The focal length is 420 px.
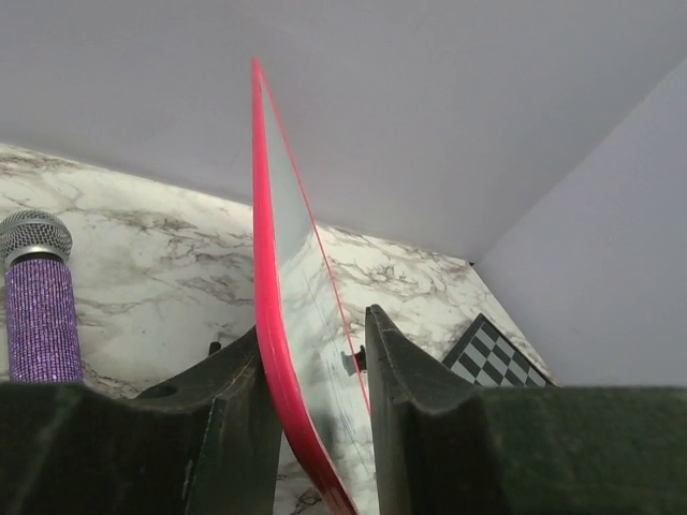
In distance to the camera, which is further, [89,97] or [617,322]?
[617,322]

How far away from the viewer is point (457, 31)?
0.54m

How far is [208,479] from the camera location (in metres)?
0.06

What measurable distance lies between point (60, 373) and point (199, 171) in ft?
1.12

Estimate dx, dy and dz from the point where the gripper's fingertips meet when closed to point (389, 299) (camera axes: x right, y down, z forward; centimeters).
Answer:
(7.2, 3.9, 50.4)

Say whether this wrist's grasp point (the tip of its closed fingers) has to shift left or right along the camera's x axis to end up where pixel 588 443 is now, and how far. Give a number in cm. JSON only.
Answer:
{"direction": "right", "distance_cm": 2.5}

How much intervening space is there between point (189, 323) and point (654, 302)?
2.576 feet

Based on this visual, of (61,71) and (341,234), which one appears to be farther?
(341,234)

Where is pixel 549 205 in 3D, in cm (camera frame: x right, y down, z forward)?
(44.3, -12.5, 91.3)

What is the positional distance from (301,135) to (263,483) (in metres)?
0.53

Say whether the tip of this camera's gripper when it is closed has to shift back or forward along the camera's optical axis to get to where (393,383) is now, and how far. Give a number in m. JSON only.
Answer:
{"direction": "back", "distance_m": 0.068}

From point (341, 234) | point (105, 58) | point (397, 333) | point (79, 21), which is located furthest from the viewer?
point (341, 234)

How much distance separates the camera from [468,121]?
67.0 cm

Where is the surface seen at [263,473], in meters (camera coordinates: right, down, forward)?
(-0.019, 0.049, 0.098)

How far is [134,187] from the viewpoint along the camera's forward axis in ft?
1.62

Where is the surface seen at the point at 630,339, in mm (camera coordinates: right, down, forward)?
(525, 142, 768)

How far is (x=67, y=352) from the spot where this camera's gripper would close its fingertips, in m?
0.23

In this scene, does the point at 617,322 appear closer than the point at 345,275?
No

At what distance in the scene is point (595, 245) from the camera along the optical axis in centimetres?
83.4

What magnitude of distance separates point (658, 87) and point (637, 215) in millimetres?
245

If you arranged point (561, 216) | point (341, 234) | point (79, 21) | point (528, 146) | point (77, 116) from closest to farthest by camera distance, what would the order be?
point (79, 21)
point (77, 116)
point (341, 234)
point (528, 146)
point (561, 216)

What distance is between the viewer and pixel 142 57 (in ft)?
1.40

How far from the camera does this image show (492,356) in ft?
2.18

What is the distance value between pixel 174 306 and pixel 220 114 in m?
0.24

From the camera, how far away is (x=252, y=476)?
0.09m

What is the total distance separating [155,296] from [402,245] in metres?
0.53

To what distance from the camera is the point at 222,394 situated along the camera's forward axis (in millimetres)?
72
